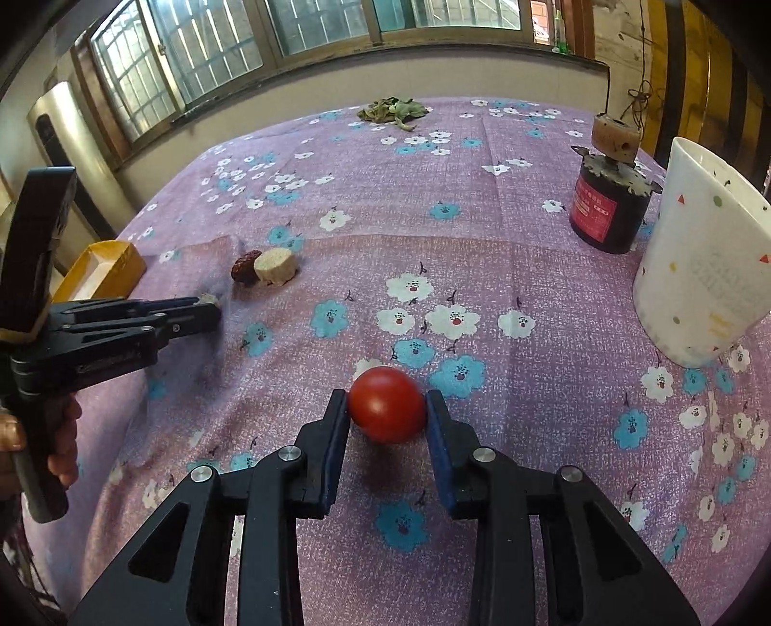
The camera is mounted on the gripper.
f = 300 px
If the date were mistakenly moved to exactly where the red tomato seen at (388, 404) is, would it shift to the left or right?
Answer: Right.
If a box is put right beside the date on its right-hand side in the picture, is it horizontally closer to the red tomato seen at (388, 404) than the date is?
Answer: Yes.
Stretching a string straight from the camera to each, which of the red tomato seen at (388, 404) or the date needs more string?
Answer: The date.
